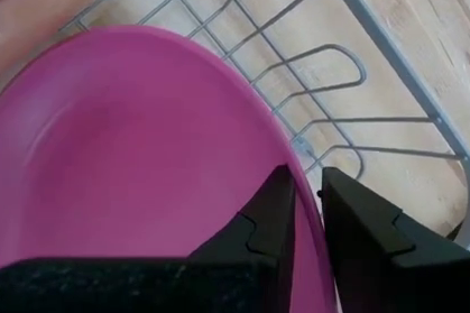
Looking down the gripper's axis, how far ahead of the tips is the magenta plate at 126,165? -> roughly 29 mm
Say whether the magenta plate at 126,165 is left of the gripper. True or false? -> true
